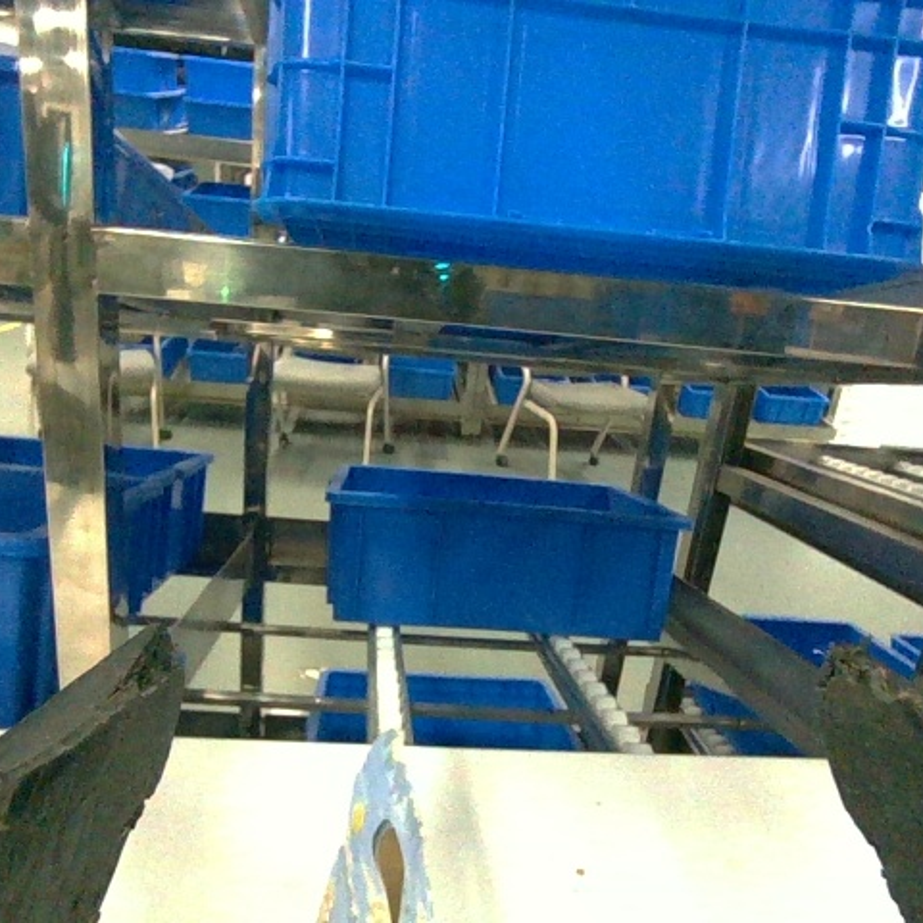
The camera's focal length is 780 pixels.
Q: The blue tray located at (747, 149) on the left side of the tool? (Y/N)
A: N
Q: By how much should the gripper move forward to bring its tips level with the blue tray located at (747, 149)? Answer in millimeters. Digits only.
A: 416
